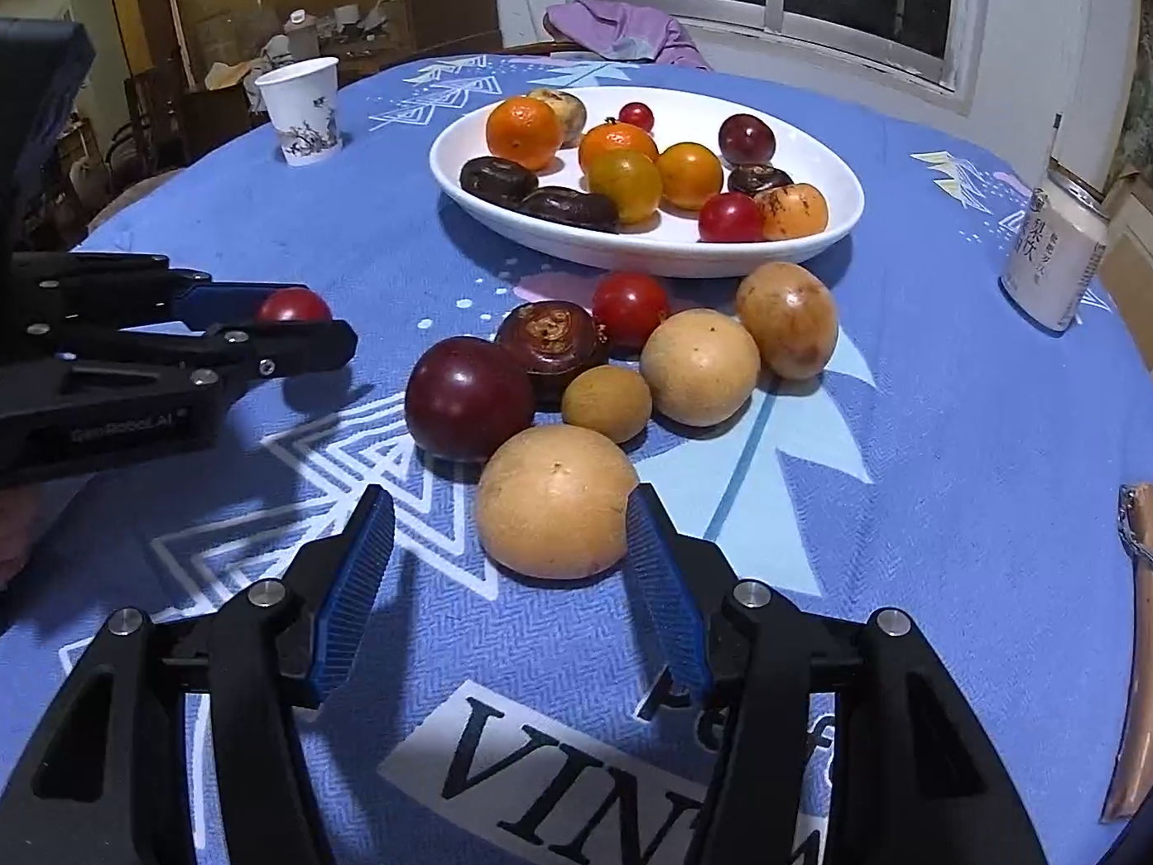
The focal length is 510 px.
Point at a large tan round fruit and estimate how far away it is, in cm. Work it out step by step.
Position in the image: (552, 494)
Edge pixels: (541, 578), (568, 425)
Size in pixels = √((568 - 541)² + (578 - 425)²) = 155 px
Actual size ≈ 4.1 cm
Depth = focal length × actual size / size in pixels = 510 × 4.1 / 155 = 13.5 cm
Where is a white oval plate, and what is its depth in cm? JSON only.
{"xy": [667, 247], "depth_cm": 18.2}
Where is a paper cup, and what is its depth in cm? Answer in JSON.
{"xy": [300, 94], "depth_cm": 34.0}
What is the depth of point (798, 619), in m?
0.064
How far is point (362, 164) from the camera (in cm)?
36.8
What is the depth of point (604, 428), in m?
0.154
